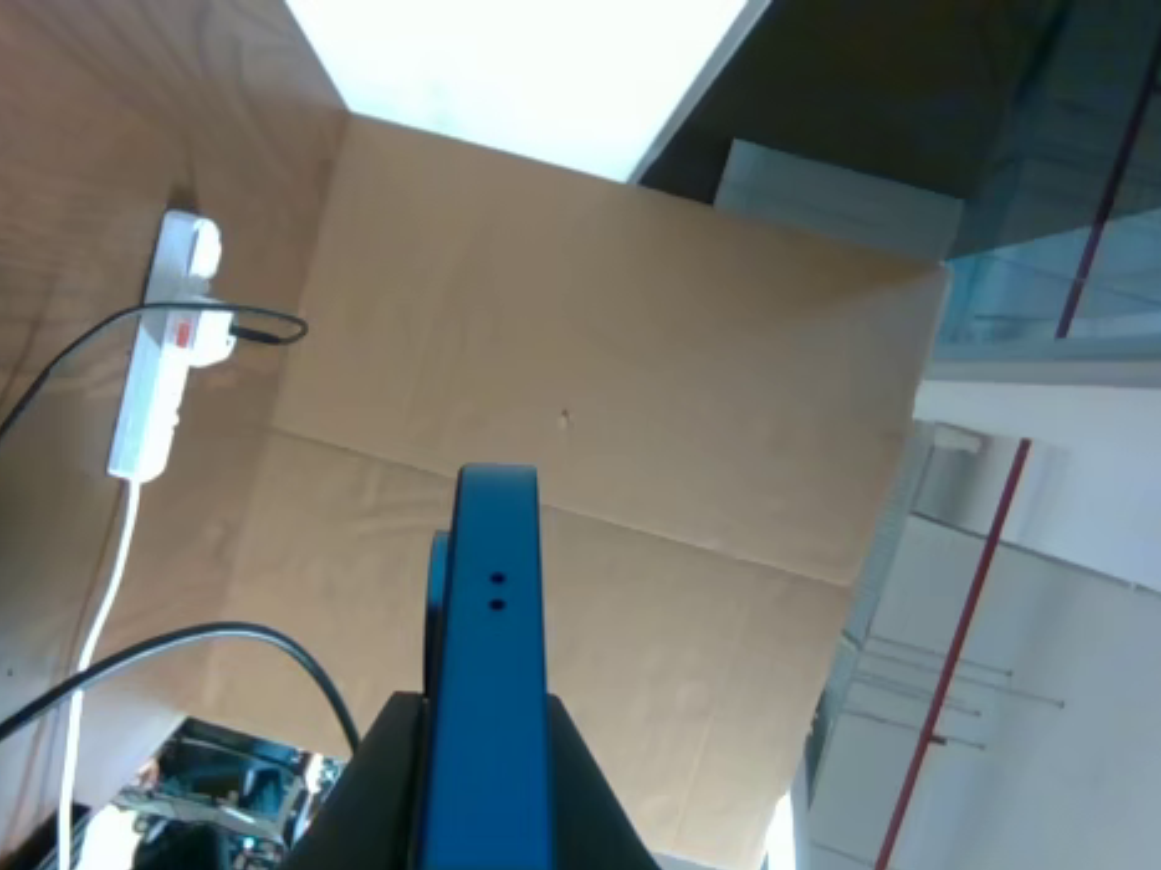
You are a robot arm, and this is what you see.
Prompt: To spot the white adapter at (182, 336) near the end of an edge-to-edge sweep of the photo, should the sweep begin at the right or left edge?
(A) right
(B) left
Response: A

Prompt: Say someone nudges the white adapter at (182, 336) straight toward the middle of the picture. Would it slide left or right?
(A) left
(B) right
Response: B

